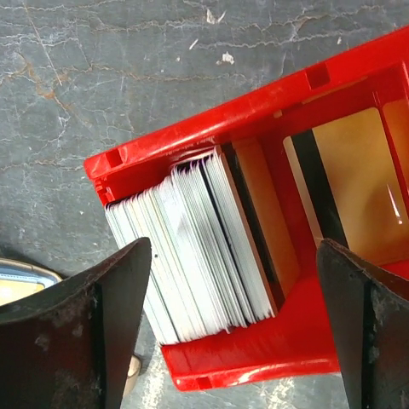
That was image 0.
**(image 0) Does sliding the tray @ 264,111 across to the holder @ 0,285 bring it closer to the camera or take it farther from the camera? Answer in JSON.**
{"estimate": "farther"}

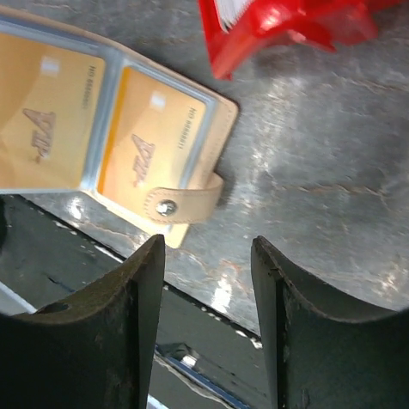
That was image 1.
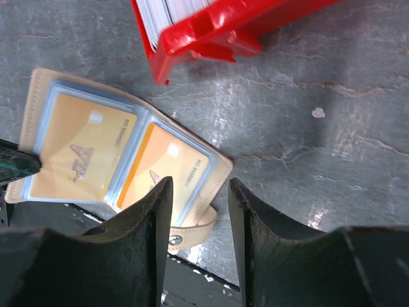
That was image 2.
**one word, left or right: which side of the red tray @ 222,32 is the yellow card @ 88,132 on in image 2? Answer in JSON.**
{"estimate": "left"}

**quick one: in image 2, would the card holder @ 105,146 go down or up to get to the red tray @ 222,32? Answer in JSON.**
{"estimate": "up"}

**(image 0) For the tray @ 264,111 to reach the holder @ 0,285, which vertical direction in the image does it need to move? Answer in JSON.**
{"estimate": "down"}

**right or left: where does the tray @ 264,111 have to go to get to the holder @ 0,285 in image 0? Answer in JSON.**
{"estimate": "left"}

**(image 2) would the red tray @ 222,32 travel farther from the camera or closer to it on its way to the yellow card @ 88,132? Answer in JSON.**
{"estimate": "farther"}

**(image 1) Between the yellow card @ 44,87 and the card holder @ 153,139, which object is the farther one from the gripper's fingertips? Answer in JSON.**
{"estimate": "yellow card"}

